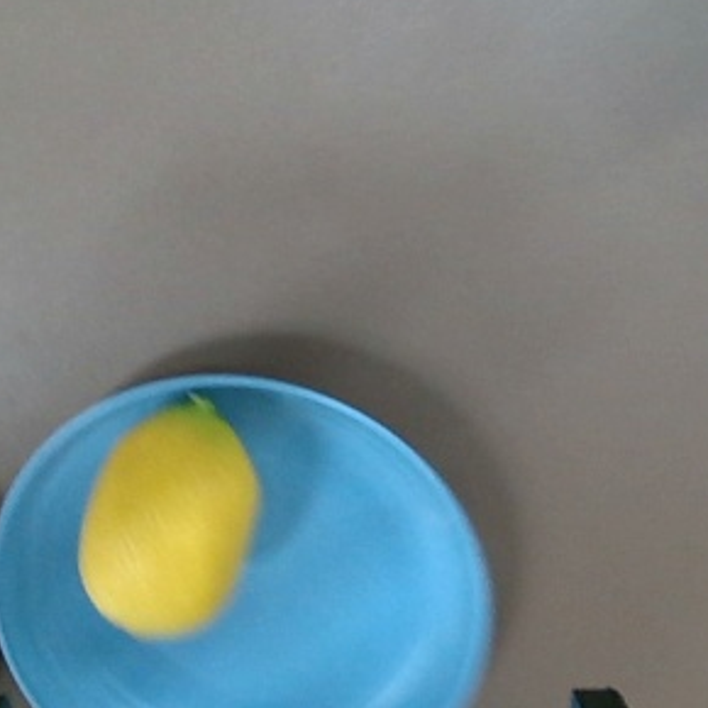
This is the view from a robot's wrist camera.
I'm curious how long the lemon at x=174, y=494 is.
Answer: Approx. 90 mm.
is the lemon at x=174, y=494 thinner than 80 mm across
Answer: Yes.
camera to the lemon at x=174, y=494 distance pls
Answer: Approx. 337 mm.
